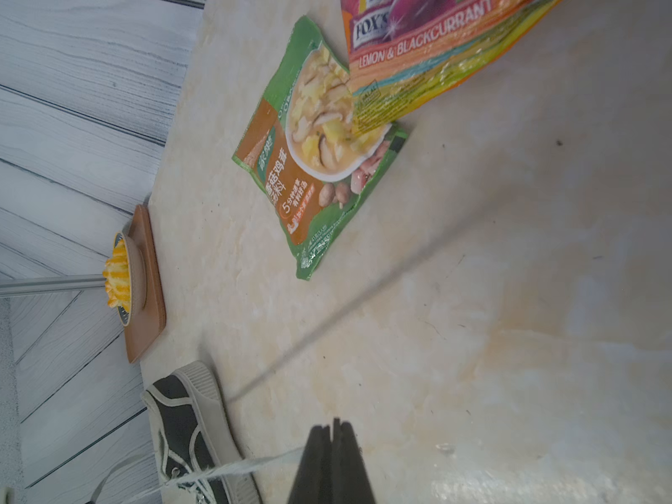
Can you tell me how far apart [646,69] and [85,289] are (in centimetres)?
100.7

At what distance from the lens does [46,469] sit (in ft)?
1.904

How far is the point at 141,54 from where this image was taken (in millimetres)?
403

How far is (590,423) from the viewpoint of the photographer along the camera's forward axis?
4.63 inches

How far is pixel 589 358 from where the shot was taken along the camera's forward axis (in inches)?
4.65

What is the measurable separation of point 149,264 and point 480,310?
2.121 ft

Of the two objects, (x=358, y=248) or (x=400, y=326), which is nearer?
(x=400, y=326)

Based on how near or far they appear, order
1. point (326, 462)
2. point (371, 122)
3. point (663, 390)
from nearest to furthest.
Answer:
point (326, 462)
point (663, 390)
point (371, 122)

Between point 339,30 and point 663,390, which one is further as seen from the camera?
point 339,30

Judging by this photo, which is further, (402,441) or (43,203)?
(43,203)

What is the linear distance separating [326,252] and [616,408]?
173mm

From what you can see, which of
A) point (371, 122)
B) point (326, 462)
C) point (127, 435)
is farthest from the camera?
point (127, 435)

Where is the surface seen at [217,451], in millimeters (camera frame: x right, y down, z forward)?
(-138, 217, 315)

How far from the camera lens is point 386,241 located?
18.4 cm

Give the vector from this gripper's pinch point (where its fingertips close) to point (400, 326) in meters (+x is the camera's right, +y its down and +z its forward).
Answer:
(0.042, -0.011, 0.087)

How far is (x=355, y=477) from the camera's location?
0.065m

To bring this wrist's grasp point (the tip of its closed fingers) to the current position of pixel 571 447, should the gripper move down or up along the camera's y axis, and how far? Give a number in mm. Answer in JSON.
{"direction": "down", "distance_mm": 25}

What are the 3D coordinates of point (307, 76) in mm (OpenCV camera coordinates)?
(-21, -119, 213)

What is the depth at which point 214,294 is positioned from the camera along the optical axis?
375 millimetres

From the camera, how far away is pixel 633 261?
0.110 m

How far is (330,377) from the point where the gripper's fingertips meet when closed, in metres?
0.139

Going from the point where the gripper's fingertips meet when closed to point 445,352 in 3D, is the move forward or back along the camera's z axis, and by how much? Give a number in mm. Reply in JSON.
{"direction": "forward", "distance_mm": 67}

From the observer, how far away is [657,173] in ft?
0.346

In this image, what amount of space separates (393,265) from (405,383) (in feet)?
0.233

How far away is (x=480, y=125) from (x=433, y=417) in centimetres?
15.3

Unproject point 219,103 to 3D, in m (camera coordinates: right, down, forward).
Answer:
(-0.141, -0.166, 0.346)

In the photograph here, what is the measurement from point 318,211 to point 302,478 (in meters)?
0.166
